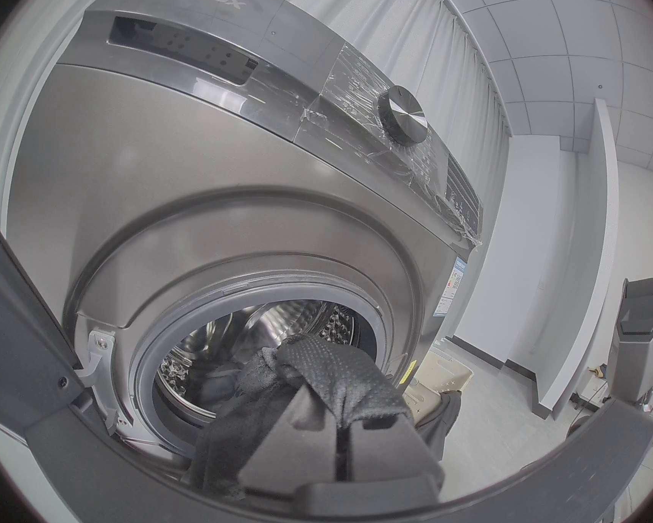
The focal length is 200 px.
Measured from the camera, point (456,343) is 207.6 cm away.
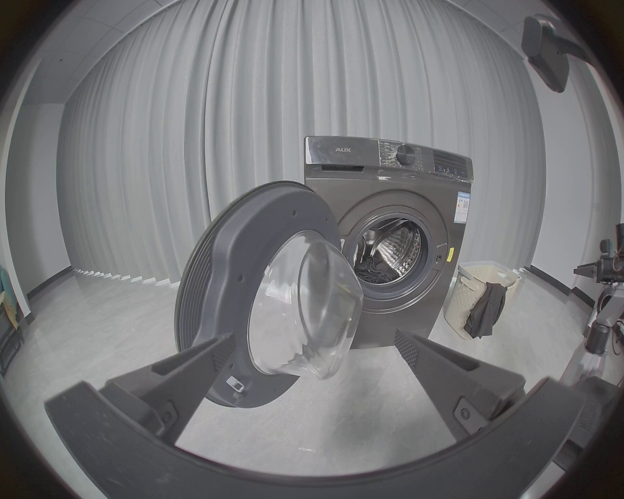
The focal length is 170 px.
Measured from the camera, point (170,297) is 104.8 cm away.
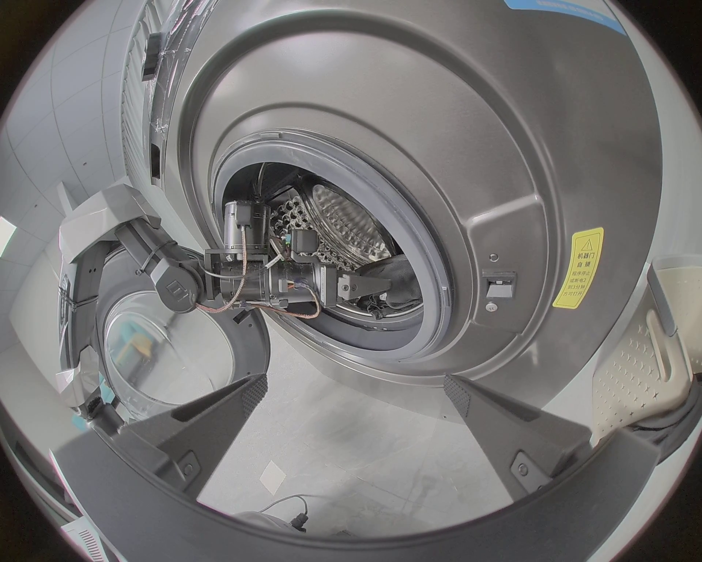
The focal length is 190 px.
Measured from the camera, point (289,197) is 48.1 cm away.
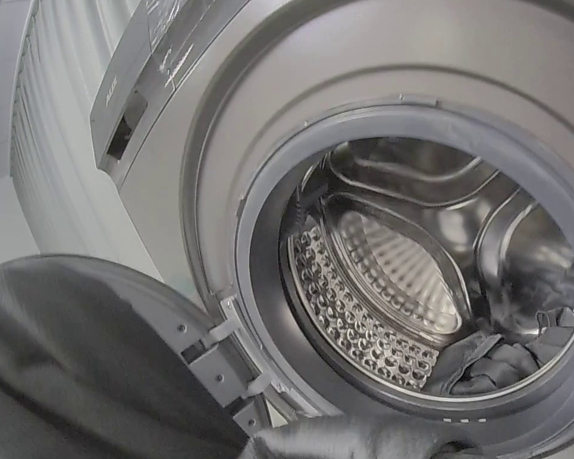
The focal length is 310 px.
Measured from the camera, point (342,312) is 53.4 cm away.
